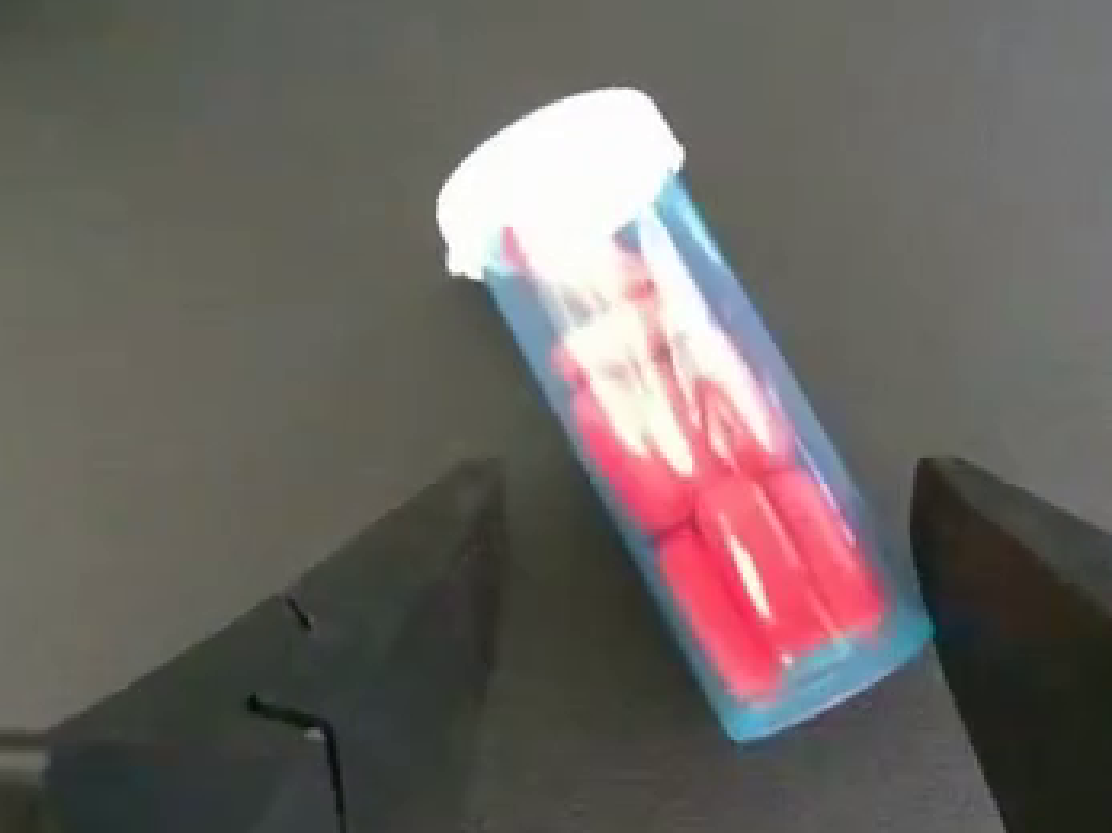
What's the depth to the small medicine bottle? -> Around 10.1 centimeters
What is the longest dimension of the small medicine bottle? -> Around 6.6 centimeters
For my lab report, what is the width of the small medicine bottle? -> Around 2.2 centimeters
